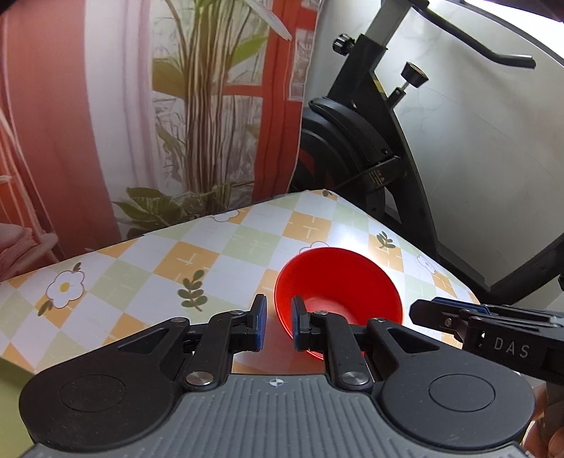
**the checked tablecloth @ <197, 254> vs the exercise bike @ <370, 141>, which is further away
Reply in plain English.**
My answer is the exercise bike.

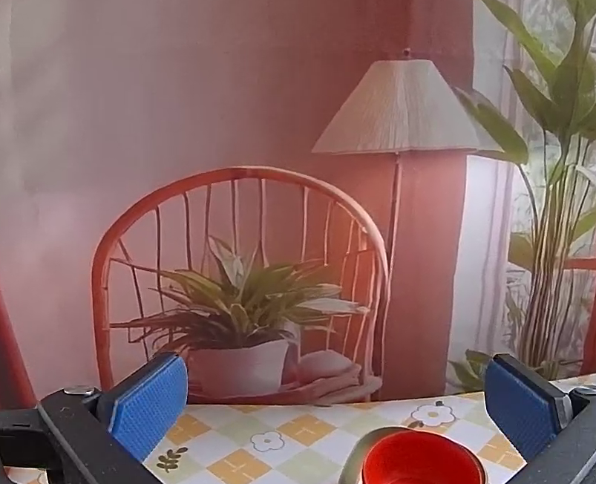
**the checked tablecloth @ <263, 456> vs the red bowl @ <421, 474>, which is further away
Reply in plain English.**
My answer is the checked tablecloth.

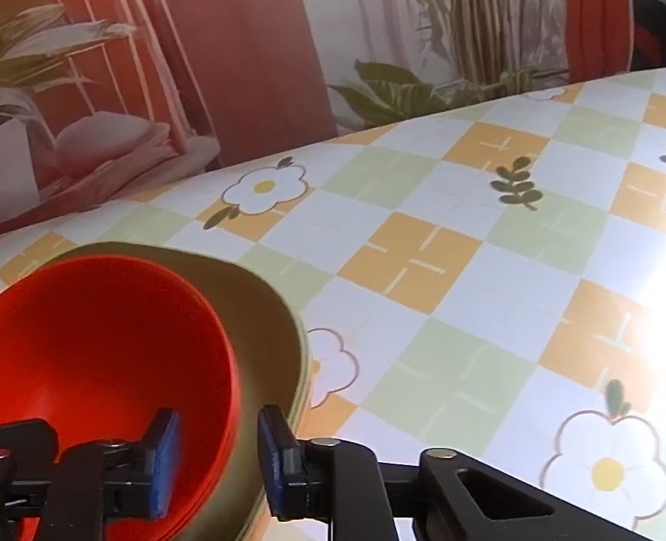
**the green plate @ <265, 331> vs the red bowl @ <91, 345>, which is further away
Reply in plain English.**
My answer is the green plate.

